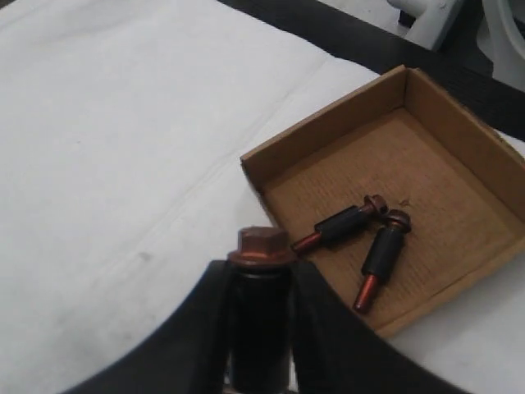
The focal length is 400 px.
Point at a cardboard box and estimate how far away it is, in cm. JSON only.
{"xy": [398, 139], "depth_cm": 33.2}
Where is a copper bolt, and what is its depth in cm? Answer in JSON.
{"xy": [263, 248], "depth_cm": 10.8}
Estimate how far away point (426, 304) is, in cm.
23.0
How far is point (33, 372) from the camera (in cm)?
28.5
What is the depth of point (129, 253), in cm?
32.0
